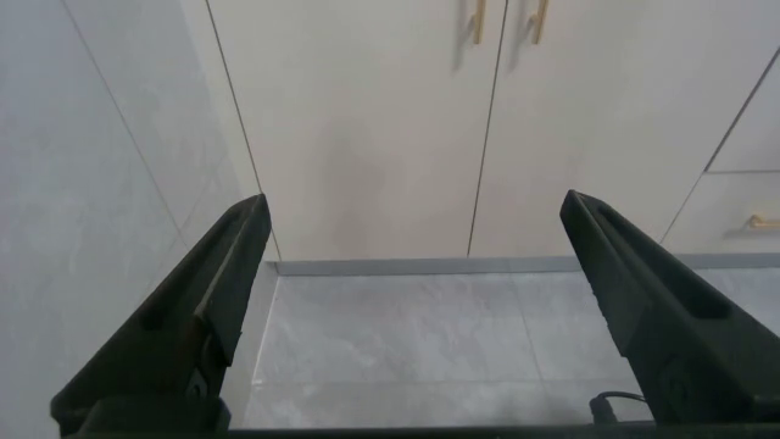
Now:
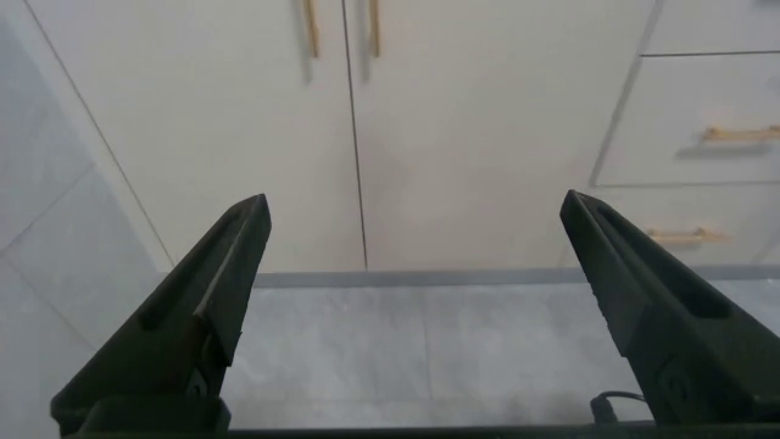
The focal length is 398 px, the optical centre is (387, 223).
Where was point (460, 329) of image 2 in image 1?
[556, 313]
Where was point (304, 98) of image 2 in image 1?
[452, 83]
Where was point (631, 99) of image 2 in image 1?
[763, 85]
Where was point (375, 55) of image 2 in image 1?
[534, 42]
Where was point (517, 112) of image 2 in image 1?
[651, 99]
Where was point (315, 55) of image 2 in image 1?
[476, 42]
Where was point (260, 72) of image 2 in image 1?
[416, 58]
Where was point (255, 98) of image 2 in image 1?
[405, 83]
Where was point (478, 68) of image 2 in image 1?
[625, 56]
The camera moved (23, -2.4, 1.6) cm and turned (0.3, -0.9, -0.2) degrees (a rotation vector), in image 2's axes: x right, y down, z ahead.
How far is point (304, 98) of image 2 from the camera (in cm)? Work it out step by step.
Match in image 1: (452, 83)
Lens distortion: small
Corrected for the turn = (452, 83) rotated by (-0.3, 0.9, 0.2) degrees = (459, 85)
Parallax in x = 459 - 304 = 155 px
Pixels from centre = 459 - 387 = 72 px
Depth = (focal length * move right - pixels from centre * move ahead) / parallax = (398 * 23 - 72 * 1.6) / 155 = (9154 - 115.2) / 155 = 9038.8 / 155 = 58.3 cm
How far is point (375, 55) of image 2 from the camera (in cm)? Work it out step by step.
Match in image 1: (534, 42)
Lens distortion: small
Corrected for the turn = (534, 42) rotated by (-0.3, 0.9, 0.2) degrees = (541, 44)
Parallax in x = 541 - 375 = 166 px
Pixels from centre = 541 - 387 = 154 px
Depth = (focal length * move right - pixels from centre * move ahead) / parallax = (398 * 23 - 154 * 1.6) / 166 = (9154 - 246.4) / 166 = 8907.6 / 166 = 53.7 cm
